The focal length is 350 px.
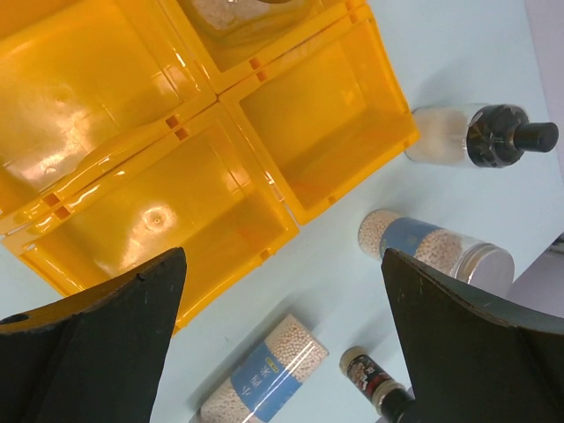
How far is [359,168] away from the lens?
0.290 m

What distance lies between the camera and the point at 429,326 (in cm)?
10.0

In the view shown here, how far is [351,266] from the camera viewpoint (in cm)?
40.9

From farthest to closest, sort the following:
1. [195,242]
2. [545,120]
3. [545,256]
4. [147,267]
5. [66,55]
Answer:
[545,256] > [545,120] > [195,242] > [66,55] > [147,267]

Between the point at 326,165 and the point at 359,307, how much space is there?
0.198 meters

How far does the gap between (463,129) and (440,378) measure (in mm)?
291

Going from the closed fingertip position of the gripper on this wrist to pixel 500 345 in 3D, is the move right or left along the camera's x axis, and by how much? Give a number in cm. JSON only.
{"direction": "right", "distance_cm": 4.4}

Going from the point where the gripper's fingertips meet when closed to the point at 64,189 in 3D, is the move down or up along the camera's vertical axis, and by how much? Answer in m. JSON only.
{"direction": "up", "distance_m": 0.031}

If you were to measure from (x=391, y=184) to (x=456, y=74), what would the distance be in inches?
6.09

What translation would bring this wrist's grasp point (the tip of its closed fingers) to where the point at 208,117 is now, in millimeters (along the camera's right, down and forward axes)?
(-52, -82, 85)

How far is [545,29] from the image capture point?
0.432m

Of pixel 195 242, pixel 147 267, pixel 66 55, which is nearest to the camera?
pixel 147 267

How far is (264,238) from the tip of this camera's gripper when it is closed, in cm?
13.2

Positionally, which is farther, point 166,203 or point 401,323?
point 166,203

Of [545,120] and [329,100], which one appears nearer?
[329,100]

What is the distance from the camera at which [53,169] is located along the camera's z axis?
0.269 metres

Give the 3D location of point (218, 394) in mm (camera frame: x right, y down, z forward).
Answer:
(-68, 182, 345)

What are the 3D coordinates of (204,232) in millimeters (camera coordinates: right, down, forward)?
(-76, 17, 324)

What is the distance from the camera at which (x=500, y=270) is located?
0.923ft

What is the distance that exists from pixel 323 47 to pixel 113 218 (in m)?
0.221

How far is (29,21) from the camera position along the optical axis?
23.9 cm

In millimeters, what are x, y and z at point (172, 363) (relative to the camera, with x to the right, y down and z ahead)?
(-115, 151, 345)

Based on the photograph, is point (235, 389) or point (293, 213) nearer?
point (293, 213)

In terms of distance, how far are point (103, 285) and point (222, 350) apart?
293mm

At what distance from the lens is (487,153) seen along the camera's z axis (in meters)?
0.309

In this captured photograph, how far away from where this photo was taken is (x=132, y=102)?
0.923 ft

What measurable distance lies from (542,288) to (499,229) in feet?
0.563
